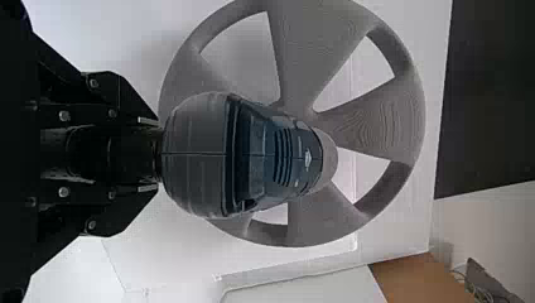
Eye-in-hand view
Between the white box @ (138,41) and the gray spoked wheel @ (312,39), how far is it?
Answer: 21.2 cm
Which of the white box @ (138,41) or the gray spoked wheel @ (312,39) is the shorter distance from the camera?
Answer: the gray spoked wheel
